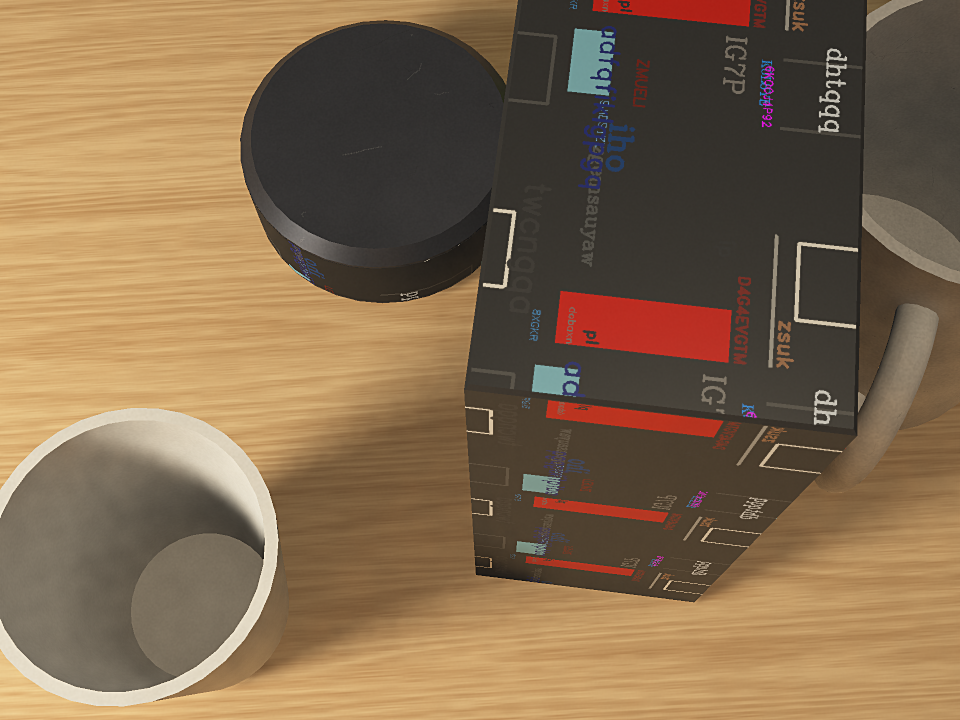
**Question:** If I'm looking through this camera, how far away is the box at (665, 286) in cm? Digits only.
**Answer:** 20.5

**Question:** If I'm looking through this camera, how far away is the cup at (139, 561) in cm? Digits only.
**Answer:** 35.0

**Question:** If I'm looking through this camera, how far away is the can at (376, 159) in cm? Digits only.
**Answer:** 36.5

